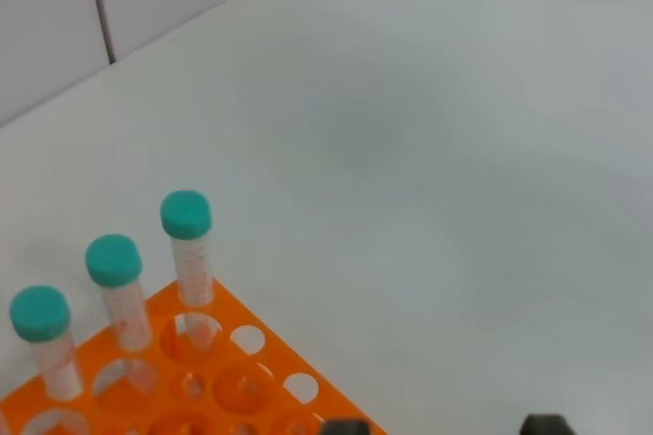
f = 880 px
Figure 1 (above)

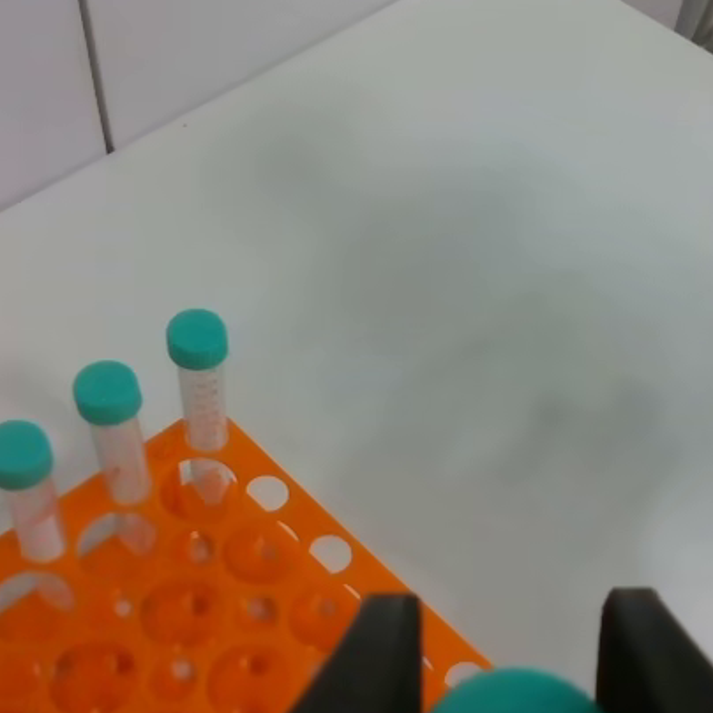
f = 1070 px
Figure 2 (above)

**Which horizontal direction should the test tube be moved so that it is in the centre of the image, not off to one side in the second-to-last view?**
Right.

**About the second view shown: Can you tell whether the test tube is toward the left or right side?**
Left.

